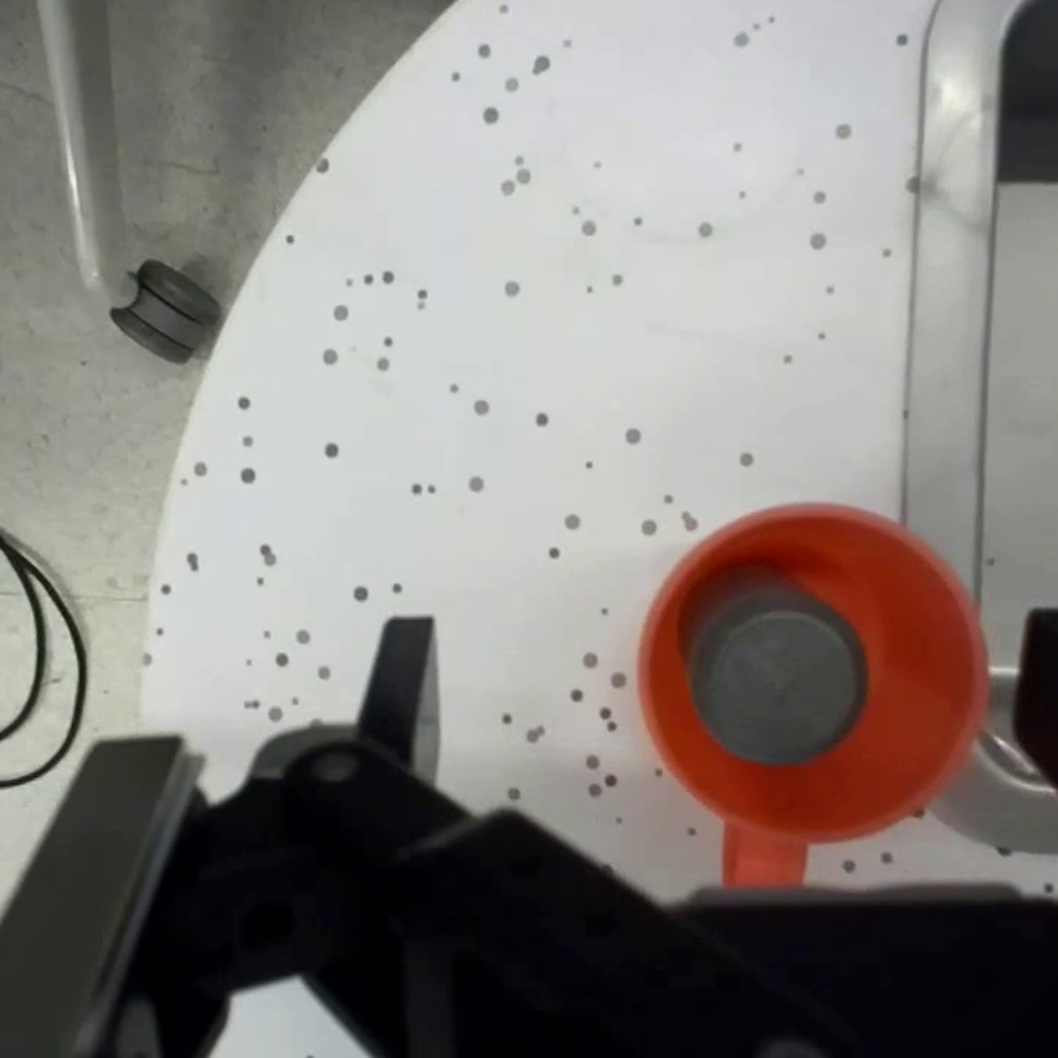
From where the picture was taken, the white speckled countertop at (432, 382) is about 23.1 cm away.
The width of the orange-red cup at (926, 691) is 5.8 cm.
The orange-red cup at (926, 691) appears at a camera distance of 19.0 cm.
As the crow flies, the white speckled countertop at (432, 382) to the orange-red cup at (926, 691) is 11.7 cm.
